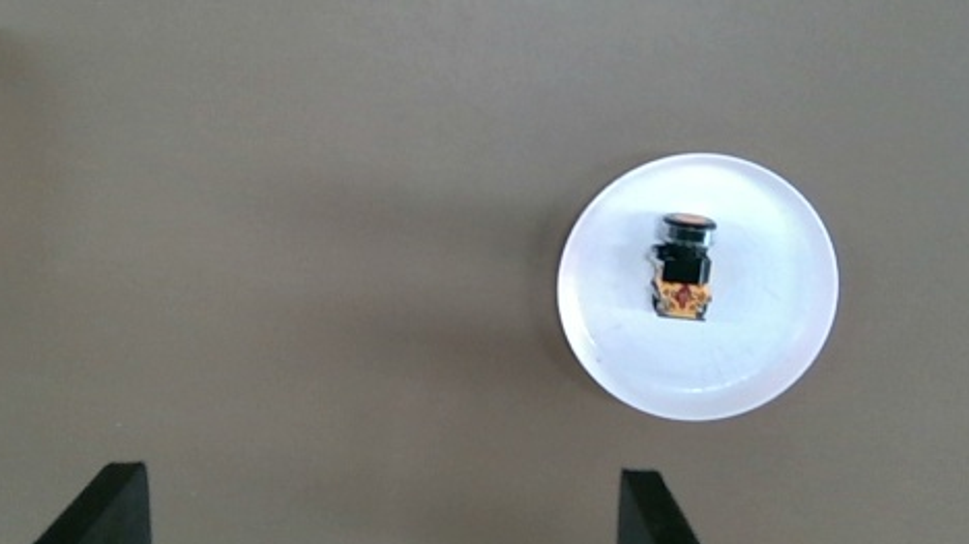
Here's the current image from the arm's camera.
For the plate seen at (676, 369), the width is 0.187 metres.
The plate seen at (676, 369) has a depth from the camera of 0.567 metres.
